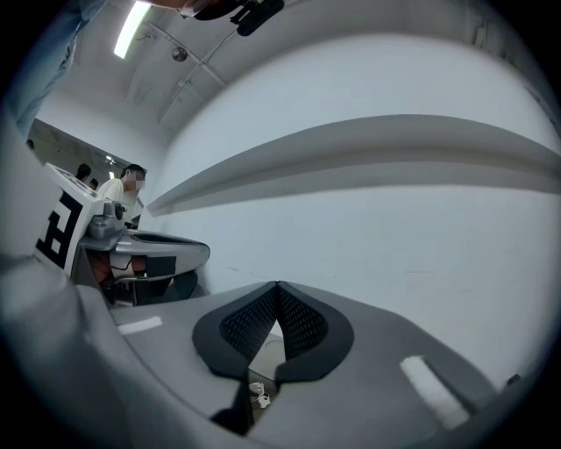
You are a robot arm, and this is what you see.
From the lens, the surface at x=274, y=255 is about 51.9 cm away.
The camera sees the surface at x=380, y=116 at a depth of 28.0 cm.
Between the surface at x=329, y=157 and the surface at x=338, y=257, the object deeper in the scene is the surface at x=329, y=157.
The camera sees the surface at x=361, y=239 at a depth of 39.1 cm.
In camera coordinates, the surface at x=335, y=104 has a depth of 35.4 cm.
